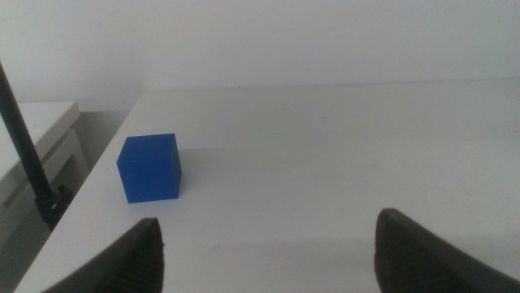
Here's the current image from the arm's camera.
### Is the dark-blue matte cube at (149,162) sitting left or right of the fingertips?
Easy: left.

